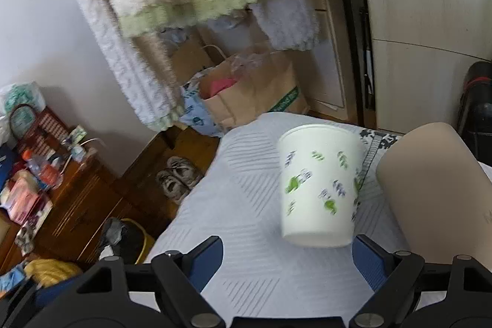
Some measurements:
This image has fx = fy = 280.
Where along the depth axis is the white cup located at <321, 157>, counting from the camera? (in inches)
7.7 in

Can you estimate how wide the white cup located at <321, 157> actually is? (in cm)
5.8 cm

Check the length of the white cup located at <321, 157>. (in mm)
90 mm

